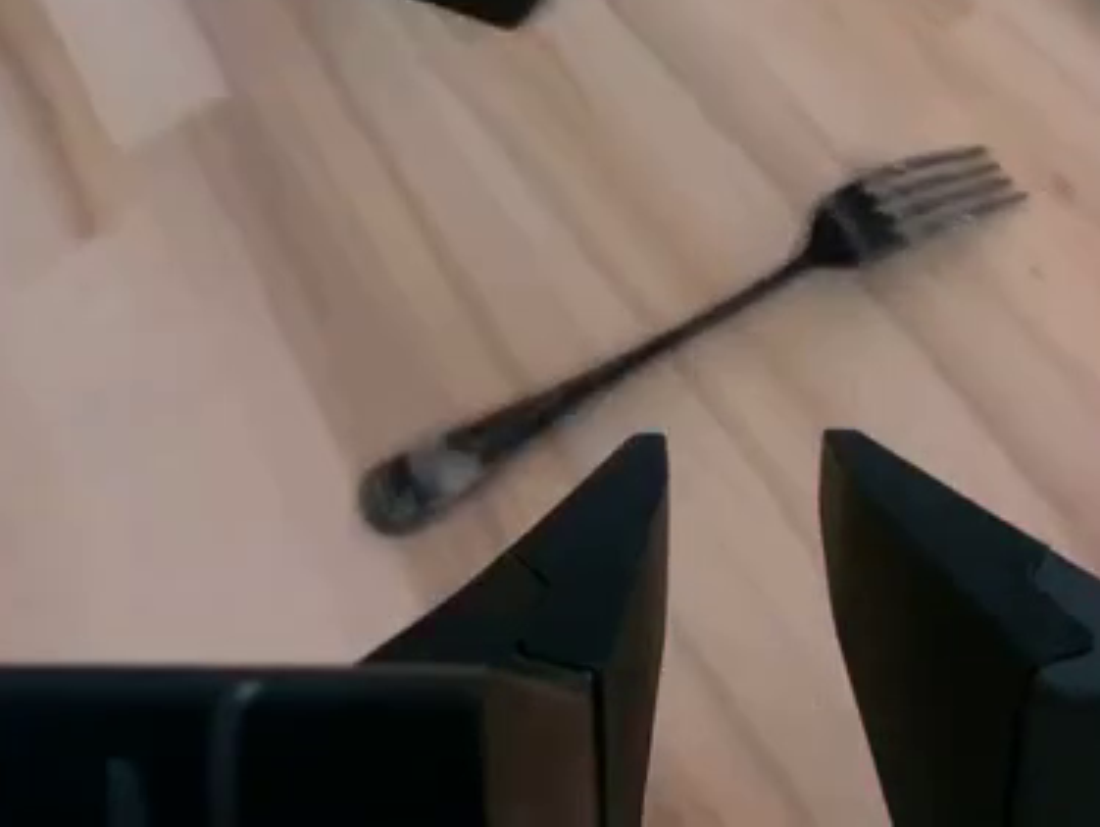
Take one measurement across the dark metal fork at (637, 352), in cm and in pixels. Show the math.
Real size ≈ 20.3 cm
Endpoints: (358, 505), (991, 159)
Size in pixels = √((991 - 358)² + (505 - 159)²) = 721 px
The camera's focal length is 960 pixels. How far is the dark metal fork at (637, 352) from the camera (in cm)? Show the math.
Distance = focal length × real size / size in pixels = 960 × 20.3 / 721 = 27.0 cm
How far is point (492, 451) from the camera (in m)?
0.253
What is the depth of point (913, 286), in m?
0.267
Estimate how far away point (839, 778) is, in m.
0.216
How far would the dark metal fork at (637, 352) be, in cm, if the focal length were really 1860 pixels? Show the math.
Distance = focal length × real size / size in pixels = 1860 × 20.3 / 721 = 52.4 cm
